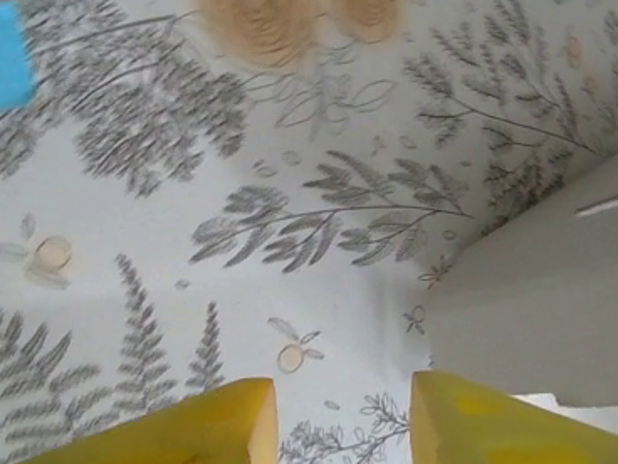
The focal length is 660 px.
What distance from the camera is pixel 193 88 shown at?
175 millimetres

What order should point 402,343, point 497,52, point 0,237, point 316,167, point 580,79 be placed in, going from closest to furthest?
point 0,237 → point 316,167 → point 402,343 → point 497,52 → point 580,79

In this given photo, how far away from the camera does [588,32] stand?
28.7cm

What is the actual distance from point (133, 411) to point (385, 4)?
0.482 feet

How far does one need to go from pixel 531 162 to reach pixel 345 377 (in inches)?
4.75

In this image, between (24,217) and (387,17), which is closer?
(24,217)

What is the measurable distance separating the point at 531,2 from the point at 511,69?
0.035 meters

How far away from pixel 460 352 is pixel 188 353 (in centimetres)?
8.0

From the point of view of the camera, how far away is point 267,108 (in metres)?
0.188

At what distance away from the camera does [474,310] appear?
18.9 cm

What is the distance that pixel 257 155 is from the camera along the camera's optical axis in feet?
0.612

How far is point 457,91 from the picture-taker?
0.772 ft

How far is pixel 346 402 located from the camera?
0.205 metres

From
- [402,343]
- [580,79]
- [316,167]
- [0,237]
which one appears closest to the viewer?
[0,237]

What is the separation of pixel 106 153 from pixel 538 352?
12.1 centimetres

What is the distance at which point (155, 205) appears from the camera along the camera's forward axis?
0.169 meters

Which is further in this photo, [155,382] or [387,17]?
[387,17]

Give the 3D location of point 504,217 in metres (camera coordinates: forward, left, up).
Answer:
(0.250, -0.075, 0.006)

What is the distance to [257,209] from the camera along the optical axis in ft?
0.613

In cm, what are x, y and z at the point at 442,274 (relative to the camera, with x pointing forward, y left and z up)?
(22.9, -4.7, -1.5)

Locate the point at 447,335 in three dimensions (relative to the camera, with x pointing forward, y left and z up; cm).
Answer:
(20.2, -4.2, -3.1)

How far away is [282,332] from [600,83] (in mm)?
199

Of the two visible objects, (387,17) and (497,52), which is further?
(497,52)
